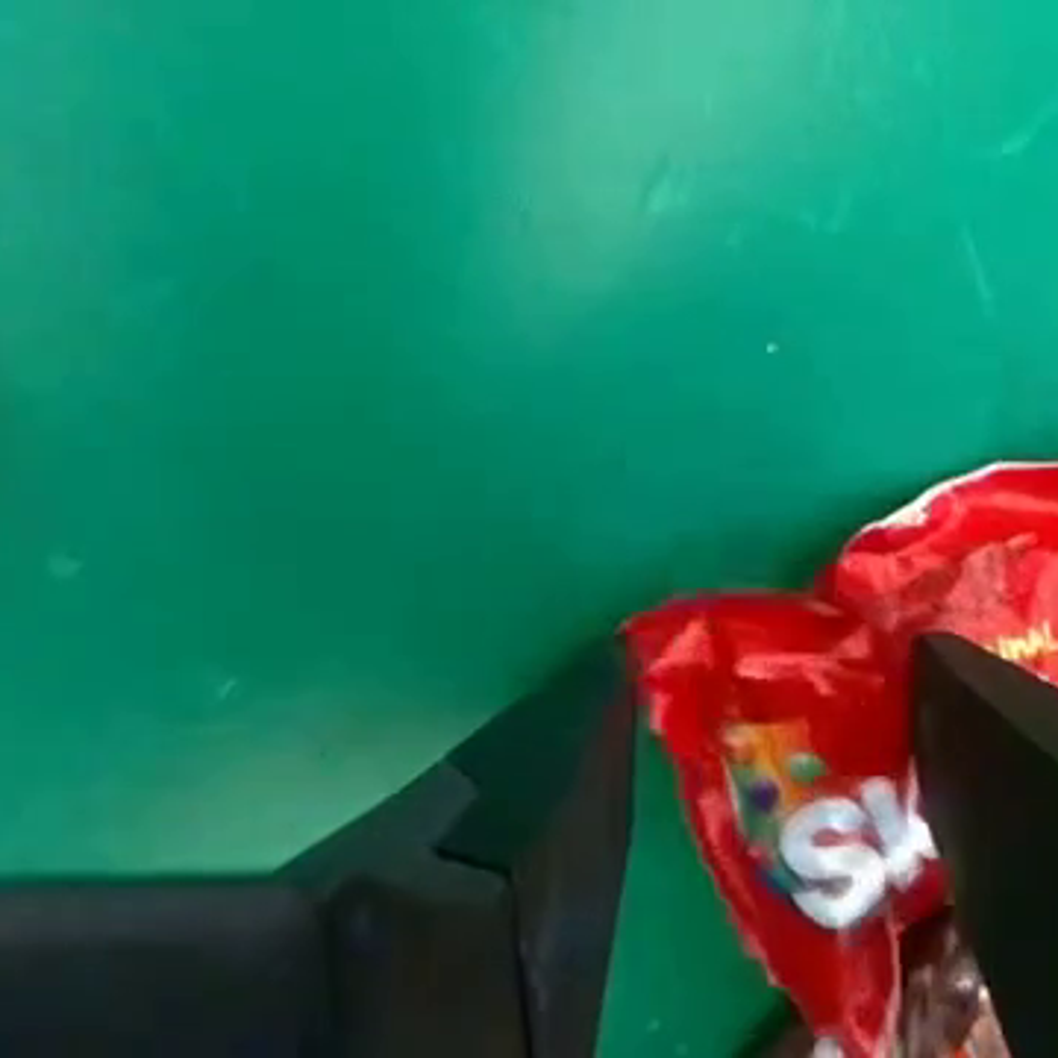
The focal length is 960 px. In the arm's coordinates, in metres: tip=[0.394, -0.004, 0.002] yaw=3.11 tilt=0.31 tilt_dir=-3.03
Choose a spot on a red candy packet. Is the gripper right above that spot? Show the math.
Red candy packet: pixel (909, 706)
Spot straight below the gripper: (760, 690)
Gap right in the image ≈ 0.013 m
Gap up in the image ≈ 0.001 m
Image right, in the arm's axes = (cos(yaw), sin(yaw)) = (cos(3.11), sin(3.11)) = (-1.000, 0.032)
Image up, in the arm's axes = (-sin(yaw), cos(yaw)) = (-0.032, -1.000)
Move = gap right × image right + gap up × image up = 0.013 × (-1.000, 0.032) + 0.001 × (-0.032, -1.000) = (-0.013, -0.001) m
New position = tip + move = (0.394, -0.004) + (-0.013, -0.001) = (0.381, -0.005) m
Distance to move = √((-0.013)² + (-0.001)²) = 0.013 m
Lined up (within 0.02 m)? 0.013 < 0.02, so yes
